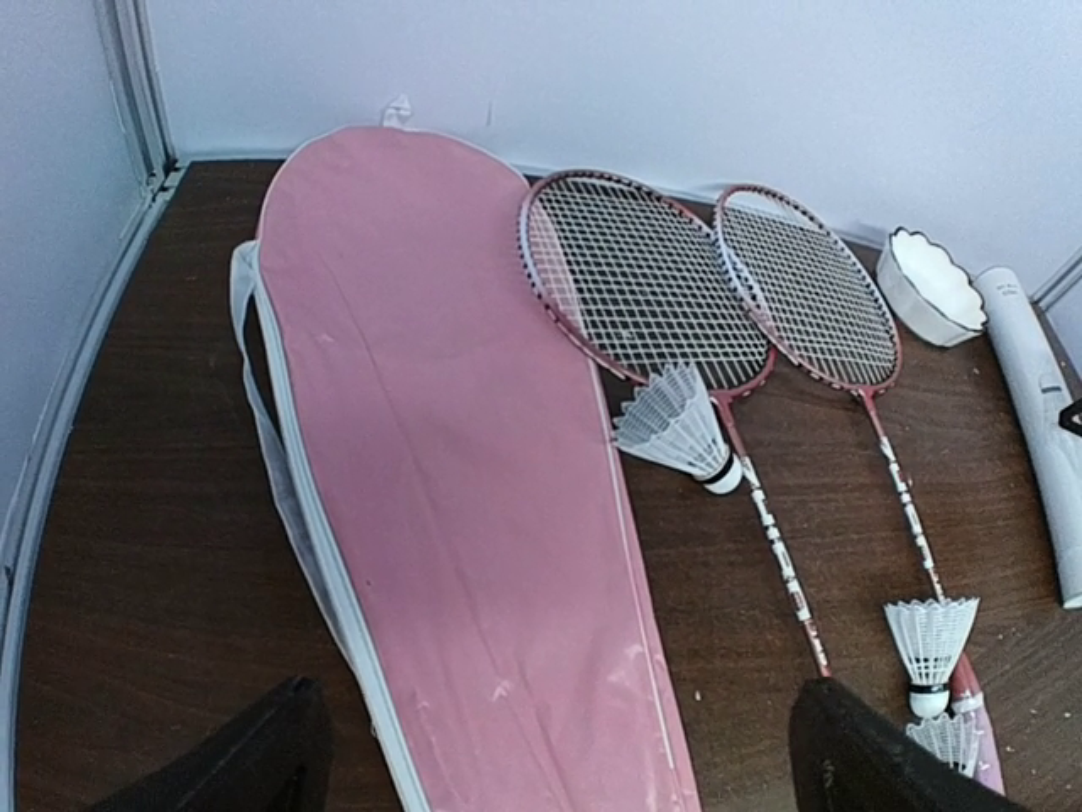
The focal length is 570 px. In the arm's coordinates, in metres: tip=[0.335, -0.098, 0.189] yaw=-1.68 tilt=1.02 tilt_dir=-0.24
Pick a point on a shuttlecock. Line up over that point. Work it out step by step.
Shuttlecock: at (666, 427)
Where the gripper would land: (478, 739)
Gap right in the image ~ 0.082 m
Gap up in the image ~ 0.151 m
Image right, in the arm's axes = (cos(yaw), sin(yaw)) = (cos(-1.68), sin(-1.68)) = (-0.109, -0.994)
Image up, in the arm's axes = (-sin(yaw), cos(yaw)) = (0.994, -0.109)
Move = gap right * image right + gap up * image up = 0.082 * (-0.109, -0.994) + 0.151 * (0.994, -0.109) = (0.141, -0.098) m
New position = tip + move = (0.335, -0.098) + (0.141, -0.098) = (0.476, -0.196) m
Length of the move = sqrt(0.141**2 + (-0.098)**2) = 0.172 m
Lined up to begin with (within 0.02 m)? 0.172 >= 0.02, so no
